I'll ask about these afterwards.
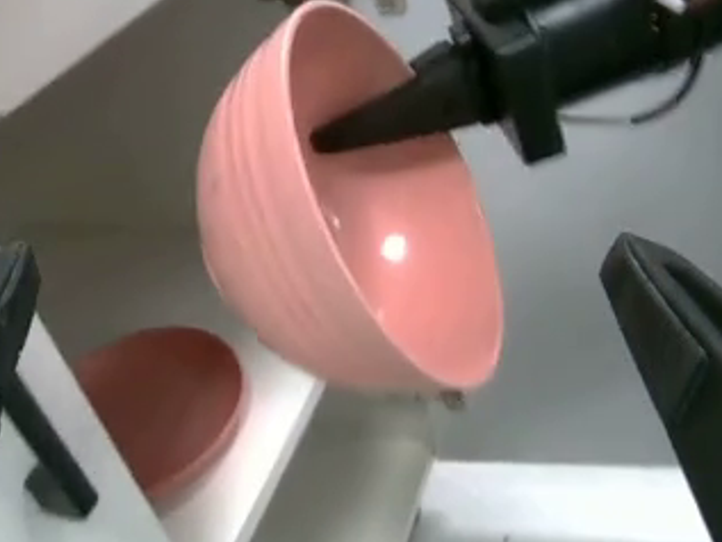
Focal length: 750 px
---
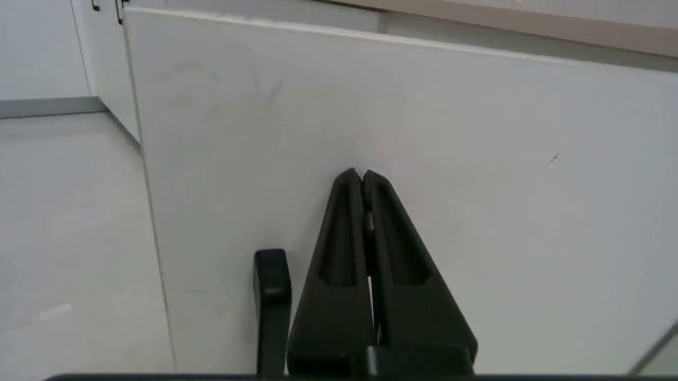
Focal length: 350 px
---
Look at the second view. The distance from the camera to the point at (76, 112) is 162 centimetres.
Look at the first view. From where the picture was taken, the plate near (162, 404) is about 53 centimetres away.
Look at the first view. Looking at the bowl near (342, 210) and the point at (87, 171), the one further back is the point at (87, 171).
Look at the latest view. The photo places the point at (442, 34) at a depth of 41 centimetres.
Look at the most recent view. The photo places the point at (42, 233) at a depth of 101 centimetres.
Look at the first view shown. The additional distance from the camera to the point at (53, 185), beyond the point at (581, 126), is 17 centimetres.
